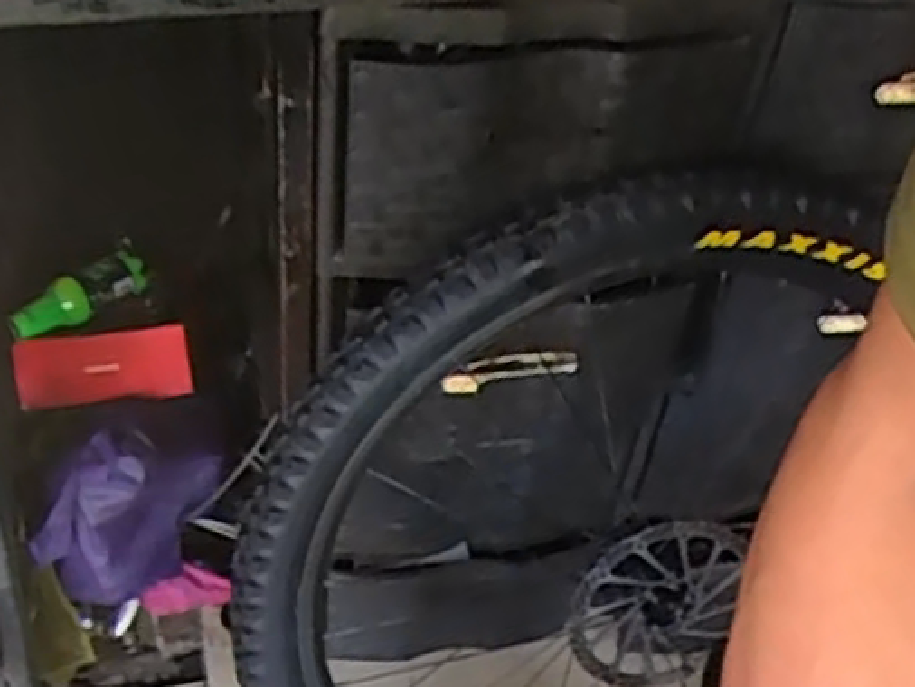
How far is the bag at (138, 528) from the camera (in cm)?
118.6
